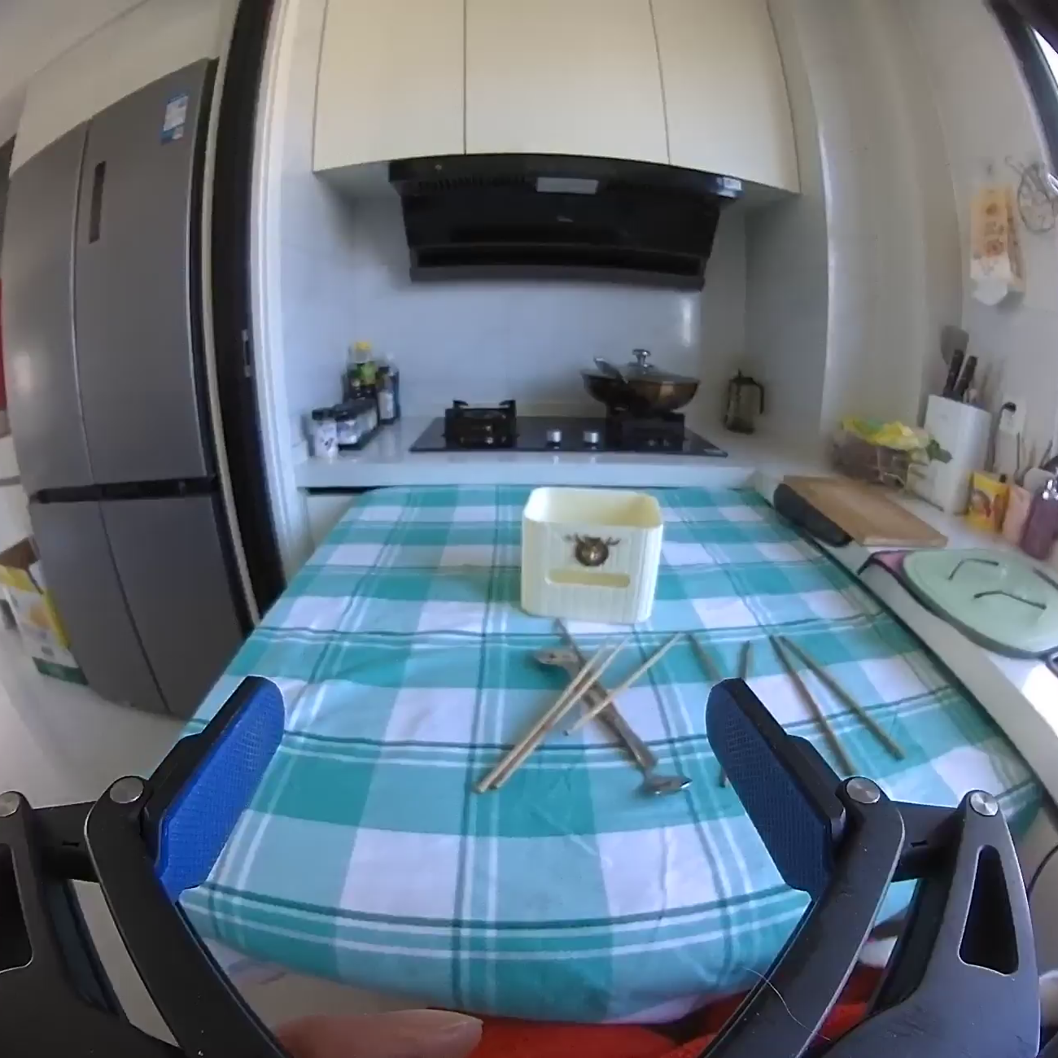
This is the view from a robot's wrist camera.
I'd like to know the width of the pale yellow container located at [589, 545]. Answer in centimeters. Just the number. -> 15.8
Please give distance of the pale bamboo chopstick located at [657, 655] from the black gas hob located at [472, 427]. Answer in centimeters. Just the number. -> 86.1
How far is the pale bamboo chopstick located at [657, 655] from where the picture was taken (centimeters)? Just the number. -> 51.5
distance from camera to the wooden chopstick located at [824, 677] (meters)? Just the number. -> 0.457
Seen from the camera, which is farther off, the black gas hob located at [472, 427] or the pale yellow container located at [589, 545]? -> black gas hob
